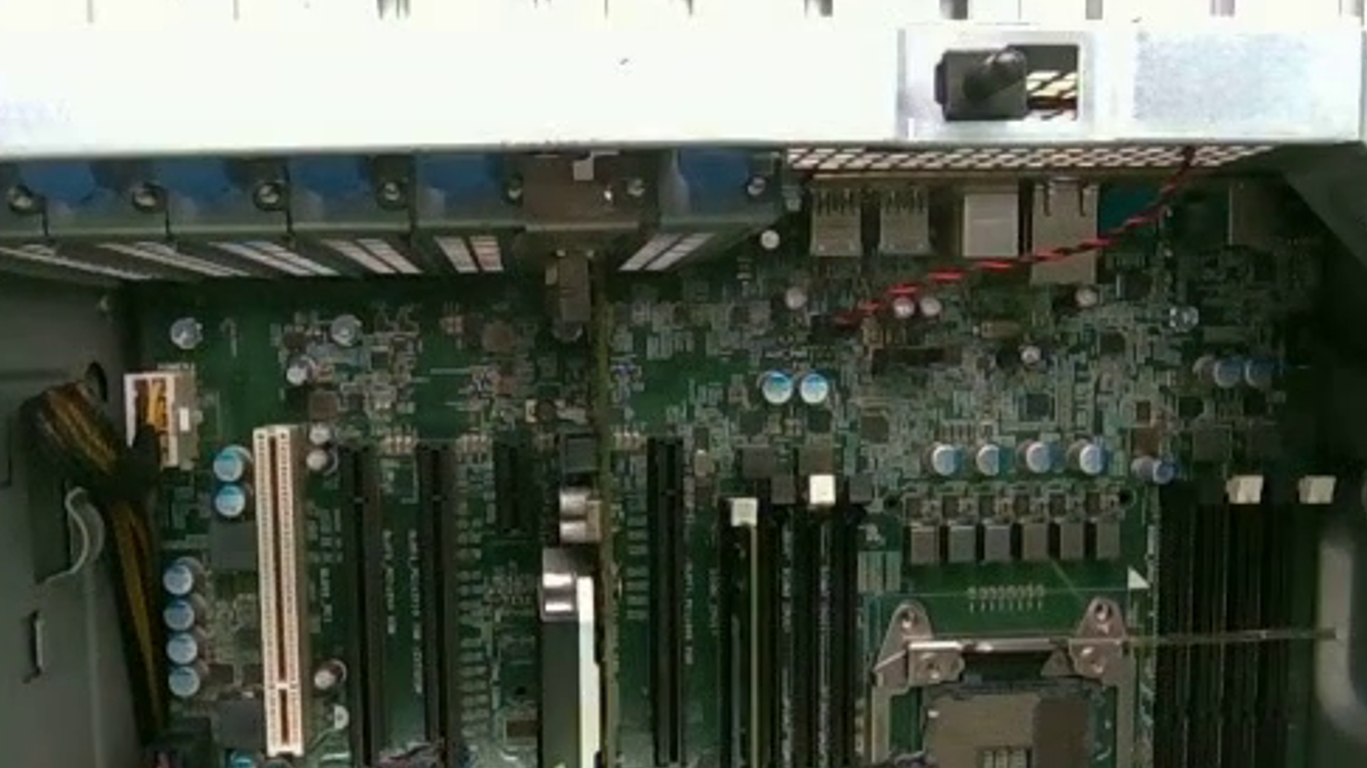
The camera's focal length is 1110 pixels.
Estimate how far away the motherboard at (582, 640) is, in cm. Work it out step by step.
Physical size ≈ 27.2 cm
Opposite edges: (170, 651), (1160, 627)
Size in the image = √((1160 − 170)² + (651 − 627)²) = 990 px
Distance from the camera = focal length × physical size / size in the image = 1110 × 27.2 / 990 = 30.5 cm
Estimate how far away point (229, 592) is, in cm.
29.5
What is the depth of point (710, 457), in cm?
29.8
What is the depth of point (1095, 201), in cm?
27.1
